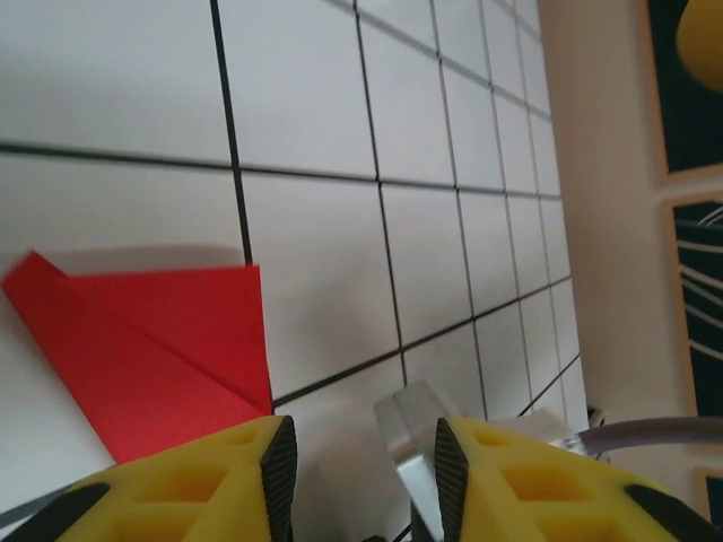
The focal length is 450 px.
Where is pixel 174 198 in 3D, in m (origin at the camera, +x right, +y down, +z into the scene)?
(-0.068, -0.028, 0.163)

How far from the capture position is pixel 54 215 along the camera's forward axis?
0.435 feet

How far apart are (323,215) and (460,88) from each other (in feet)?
0.69

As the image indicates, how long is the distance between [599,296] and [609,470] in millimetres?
618

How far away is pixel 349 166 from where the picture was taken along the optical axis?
0.24 m

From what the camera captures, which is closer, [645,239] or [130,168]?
[130,168]

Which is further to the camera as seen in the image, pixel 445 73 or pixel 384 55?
pixel 445 73

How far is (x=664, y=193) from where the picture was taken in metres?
0.56

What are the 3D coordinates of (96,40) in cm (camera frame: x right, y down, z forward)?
(-8.7, -7.7, 14.6)

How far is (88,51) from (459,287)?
0.26 metres

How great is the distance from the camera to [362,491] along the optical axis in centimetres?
22.7

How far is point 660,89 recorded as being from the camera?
0.55 meters

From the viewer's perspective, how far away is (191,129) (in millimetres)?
170

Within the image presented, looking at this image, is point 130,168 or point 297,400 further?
point 297,400

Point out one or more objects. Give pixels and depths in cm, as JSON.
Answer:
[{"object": "paper", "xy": [148, 351], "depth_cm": 14.9}]

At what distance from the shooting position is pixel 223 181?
0.18 meters

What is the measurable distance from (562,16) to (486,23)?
0.27m

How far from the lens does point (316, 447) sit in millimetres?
206
